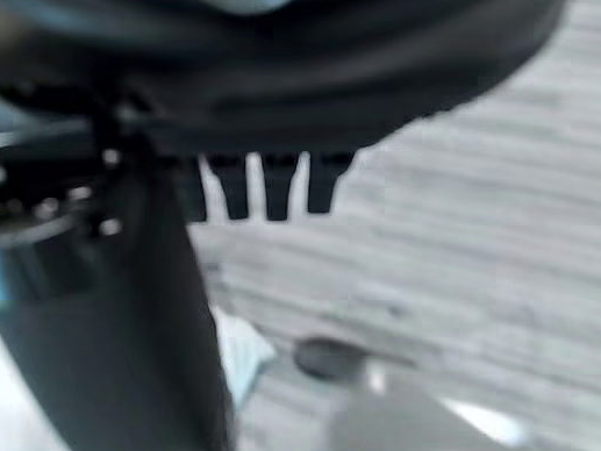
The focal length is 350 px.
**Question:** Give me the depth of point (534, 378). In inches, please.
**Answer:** 21.6

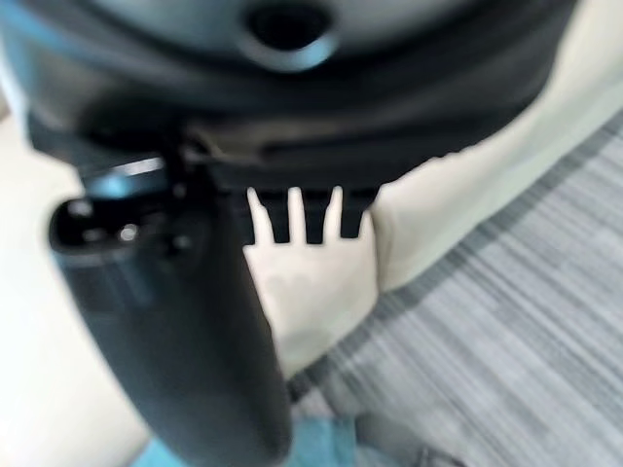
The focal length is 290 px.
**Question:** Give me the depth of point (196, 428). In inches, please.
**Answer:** 3.5

